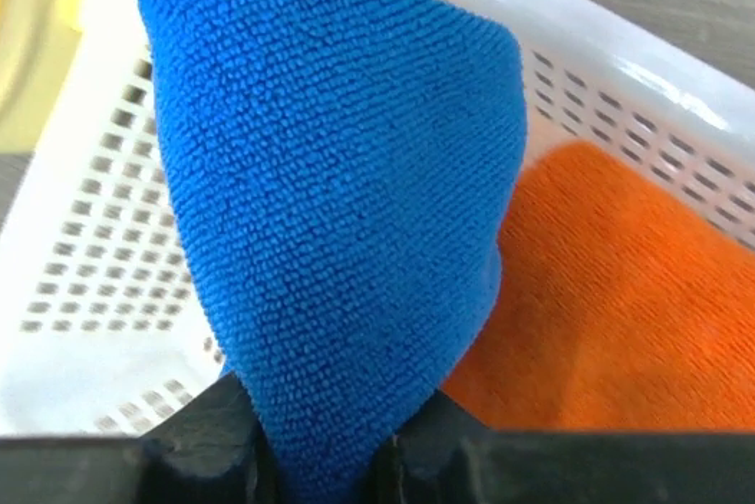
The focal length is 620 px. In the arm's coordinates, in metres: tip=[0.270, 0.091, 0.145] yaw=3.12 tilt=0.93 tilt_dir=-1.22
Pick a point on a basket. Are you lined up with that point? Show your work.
Basket: at (91, 355)
Going straight down, the gripper lands at: (471, 293)
Gap right in the picture ≈ -0.170 m
Gap up in the picture ≈ -0.032 m
Picture right, in the arm's axes = (cos(yaw), sin(yaw)) = (cos(3.12), sin(3.12)) = (-1.000, 0.022)
Picture up, in the arm's axes = (-sin(yaw), cos(yaw)) = (-0.022, -1.000)
Move = gap right × picture right + gap up × picture up = -0.170 × (-1.000, 0.022) + (-0.032) × (-0.022, -1.000) = (0.171, 0.028) m
New position = tip + move = (0.270, 0.091) + (0.171, 0.028) = (0.441, 0.119) m
Length of the move = √(0.171² + 0.028²) = 0.173 m
Lined up (within 0.02 m)? 0.173 ≥ 0.02, so no
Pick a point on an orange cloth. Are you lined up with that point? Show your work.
Orange cloth: at (653, 333)
Going straight down, the gripper lands at: (471, 293)
Gap right in the picture ≈ 0.070 m
Gap up in the picture ≈ -0.001 m
Picture right, in the arm's axes = (cos(yaw), sin(yaw)) = (cos(3.12), sin(3.12)) = (-1.000, 0.022)
Picture up, in the arm's axes = (-sin(yaw), cos(yaw)) = (-0.022, -1.000)
Move = gap right × picture right + gap up × picture up = 0.070 × (-1.000, 0.022) + (-0.001) × (-0.022, -1.000) = (-0.070, 0.003) m
New position = tip + move = (0.270, 0.091) + (-0.070, 0.003) = (0.200, 0.094) m
Length of the move = √((-0.070)² + 0.003²) = 0.070 m
Lined up (within 0.02 m)? 0.070 ≥ 0.02, so no
